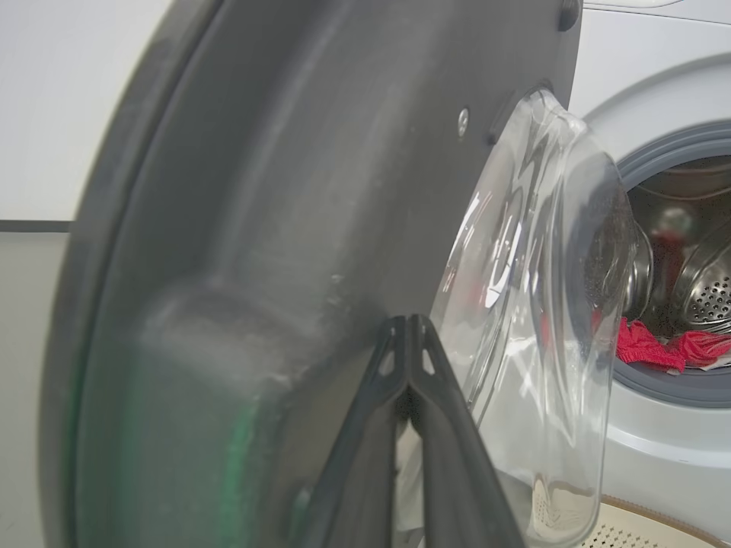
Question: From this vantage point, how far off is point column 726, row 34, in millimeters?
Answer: 272 millimeters

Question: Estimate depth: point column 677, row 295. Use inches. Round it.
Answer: 25 inches

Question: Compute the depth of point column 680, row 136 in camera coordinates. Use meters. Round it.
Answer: 0.33 meters

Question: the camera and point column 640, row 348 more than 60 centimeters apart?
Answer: No

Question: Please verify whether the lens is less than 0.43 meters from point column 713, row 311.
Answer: No

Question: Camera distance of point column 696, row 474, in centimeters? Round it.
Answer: 41 centimeters

